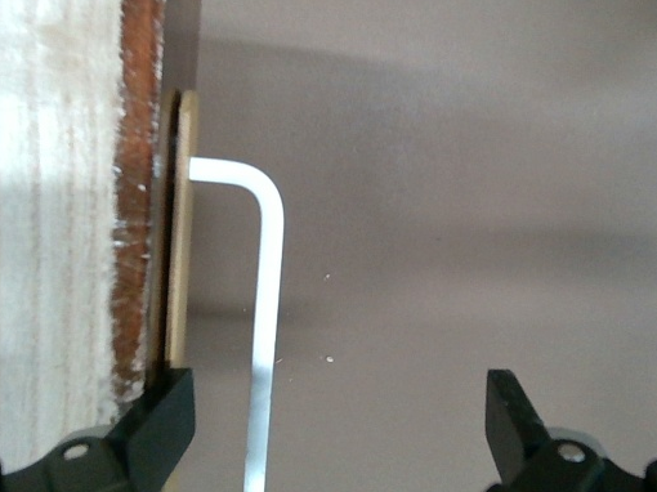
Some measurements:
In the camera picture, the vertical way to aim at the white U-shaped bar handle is up.
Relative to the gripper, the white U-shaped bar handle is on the left.
